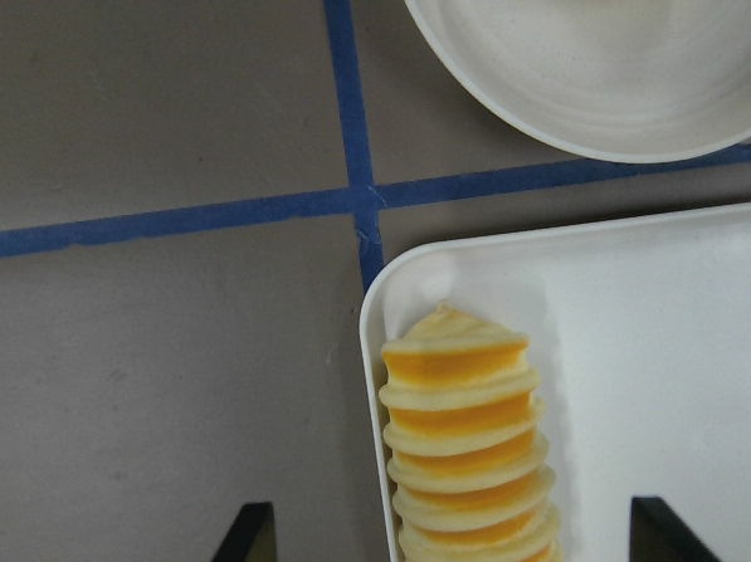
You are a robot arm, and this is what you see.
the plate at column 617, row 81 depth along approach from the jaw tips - 8.9 cm
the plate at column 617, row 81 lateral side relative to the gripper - Right
